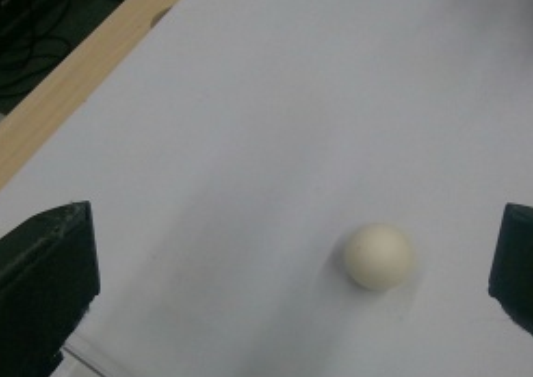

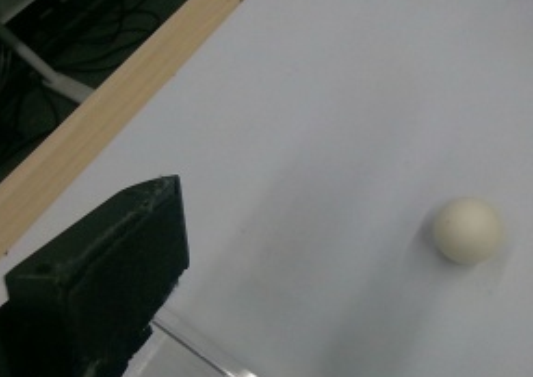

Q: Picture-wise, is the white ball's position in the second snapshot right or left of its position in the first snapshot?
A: right
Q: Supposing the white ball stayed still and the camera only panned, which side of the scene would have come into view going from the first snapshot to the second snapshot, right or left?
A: left
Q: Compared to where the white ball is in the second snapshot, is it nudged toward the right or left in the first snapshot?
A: left
